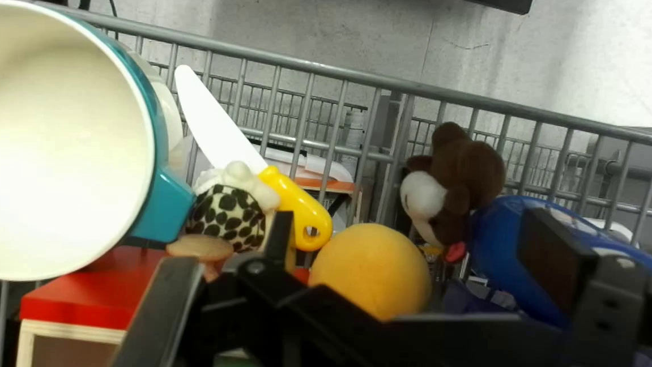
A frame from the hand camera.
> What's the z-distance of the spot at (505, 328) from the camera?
About 9.3 cm.
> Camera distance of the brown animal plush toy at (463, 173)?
21.3 cm or so.
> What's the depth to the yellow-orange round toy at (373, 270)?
The camera is 21.2 cm from the yellow-orange round toy at (373, 270).
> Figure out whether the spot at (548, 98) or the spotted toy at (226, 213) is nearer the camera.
Looks like the spotted toy at (226, 213).
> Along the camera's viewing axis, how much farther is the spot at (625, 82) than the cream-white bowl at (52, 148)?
73.9 cm.
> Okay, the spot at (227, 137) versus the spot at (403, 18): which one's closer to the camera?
The closer one is the spot at (227, 137).
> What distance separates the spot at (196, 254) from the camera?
It's 20.5 cm away.
